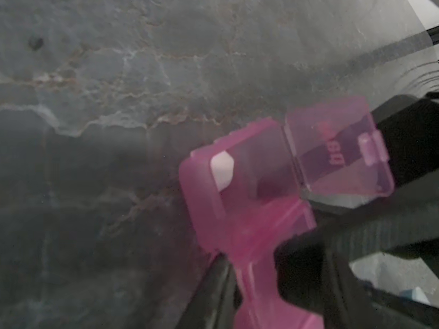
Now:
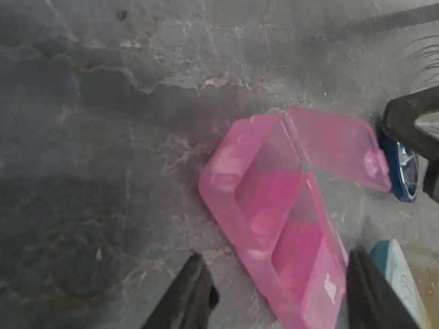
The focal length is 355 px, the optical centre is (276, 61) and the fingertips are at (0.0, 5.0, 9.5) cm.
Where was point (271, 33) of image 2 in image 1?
[239, 62]
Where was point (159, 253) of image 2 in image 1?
out of view
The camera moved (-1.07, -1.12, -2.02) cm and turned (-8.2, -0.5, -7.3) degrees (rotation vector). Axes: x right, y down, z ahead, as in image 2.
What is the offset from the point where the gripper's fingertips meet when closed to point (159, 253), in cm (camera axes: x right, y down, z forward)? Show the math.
Same point in image 1: out of view, so can't triangulate
Estimated depth ≈ 10.8 cm
Right of the camera ≈ -3.5 cm
Down from the camera ≈ 5.4 cm
Offset = (right, down, depth) - fingertips = (-3.5, 5.4, 10.8) - (0.0, 5.0, 9.5) = (-3.5, 0.4, 1.3) cm
Is that point where the fingertips would close? maybe
